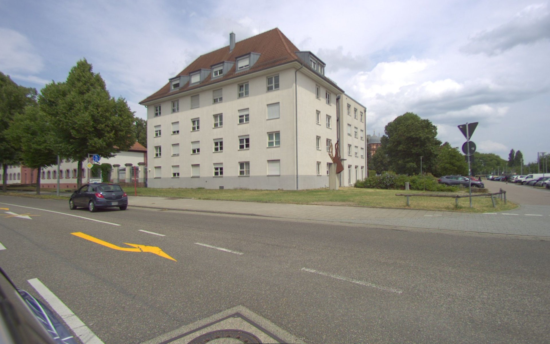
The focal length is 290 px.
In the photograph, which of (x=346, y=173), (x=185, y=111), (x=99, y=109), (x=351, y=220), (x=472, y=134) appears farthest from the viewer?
(x=346, y=173)

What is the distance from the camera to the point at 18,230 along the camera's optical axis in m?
8.63

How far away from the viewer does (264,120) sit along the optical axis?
28.3 m

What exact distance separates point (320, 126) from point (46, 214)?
2491cm

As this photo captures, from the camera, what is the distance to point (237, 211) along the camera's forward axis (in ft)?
44.6

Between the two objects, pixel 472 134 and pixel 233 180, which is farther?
pixel 233 180

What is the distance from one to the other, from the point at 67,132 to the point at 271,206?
18664 mm

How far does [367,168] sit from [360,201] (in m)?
31.4

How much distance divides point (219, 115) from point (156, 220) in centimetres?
2231

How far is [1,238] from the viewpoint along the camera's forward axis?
24.4 feet

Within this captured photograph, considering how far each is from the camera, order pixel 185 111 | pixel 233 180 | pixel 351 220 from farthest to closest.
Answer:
pixel 185 111
pixel 233 180
pixel 351 220

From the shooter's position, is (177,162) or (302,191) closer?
(302,191)

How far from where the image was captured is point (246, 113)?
29868 millimetres

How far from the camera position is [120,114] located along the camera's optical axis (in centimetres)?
2409

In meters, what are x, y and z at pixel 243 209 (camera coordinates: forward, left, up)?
(14.41, 1.39, -1.88)

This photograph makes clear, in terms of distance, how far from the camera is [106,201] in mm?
13431

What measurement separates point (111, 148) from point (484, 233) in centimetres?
2579

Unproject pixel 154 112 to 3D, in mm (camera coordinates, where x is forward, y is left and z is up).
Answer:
(38987, 15897, 7800)

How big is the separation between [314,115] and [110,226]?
951 inches

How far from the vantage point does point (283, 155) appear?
27.0 metres

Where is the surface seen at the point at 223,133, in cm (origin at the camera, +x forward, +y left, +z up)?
(3150, 525, 401)

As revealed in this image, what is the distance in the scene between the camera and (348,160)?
3855 cm
